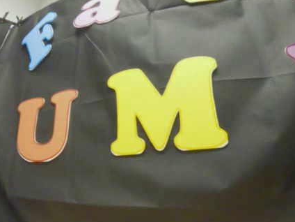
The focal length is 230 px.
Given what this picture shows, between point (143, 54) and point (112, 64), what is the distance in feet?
0.40

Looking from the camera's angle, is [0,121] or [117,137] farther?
[0,121]

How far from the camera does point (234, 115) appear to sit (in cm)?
58.3

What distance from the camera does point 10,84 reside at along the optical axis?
40.09 inches

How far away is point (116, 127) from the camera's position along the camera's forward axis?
0.71 meters

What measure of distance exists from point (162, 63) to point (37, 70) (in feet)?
2.03

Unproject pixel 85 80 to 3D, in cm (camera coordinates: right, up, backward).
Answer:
(-23.3, 14.2, -83.4)

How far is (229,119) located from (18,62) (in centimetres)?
109.9

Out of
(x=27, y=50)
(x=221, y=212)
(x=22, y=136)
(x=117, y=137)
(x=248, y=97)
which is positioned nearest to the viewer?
(x=221, y=212)

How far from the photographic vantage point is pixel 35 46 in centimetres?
106.8

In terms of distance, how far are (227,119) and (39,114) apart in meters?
0.71

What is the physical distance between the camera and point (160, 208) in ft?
1.80

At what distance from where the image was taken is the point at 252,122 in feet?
1.81

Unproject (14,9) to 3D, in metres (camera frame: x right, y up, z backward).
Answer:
(-1.011, 0.986, -1.365)

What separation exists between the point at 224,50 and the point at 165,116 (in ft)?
1.02

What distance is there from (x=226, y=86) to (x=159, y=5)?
0.52m

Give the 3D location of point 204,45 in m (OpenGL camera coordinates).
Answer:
(0.188, 0.257, -0.705)

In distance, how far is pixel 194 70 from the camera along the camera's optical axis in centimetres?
68.1

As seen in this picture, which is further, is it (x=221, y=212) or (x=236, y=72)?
(x=236, y=72)

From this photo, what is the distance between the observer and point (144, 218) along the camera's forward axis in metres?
0.55

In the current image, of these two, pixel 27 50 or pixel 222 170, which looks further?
pixel 27 50

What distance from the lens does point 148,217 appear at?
0.55 meters

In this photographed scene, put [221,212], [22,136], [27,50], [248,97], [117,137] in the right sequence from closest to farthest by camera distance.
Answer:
[221,212] → [248,97] → [117,137] → [22,136] → [27,50]
